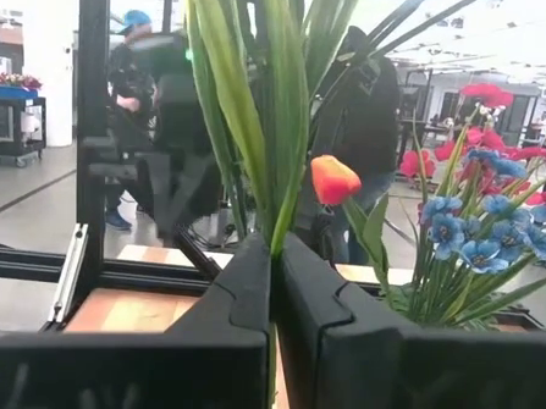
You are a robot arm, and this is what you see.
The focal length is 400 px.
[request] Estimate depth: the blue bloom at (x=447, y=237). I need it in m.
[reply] 0.314
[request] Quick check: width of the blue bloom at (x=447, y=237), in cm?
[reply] 2.7
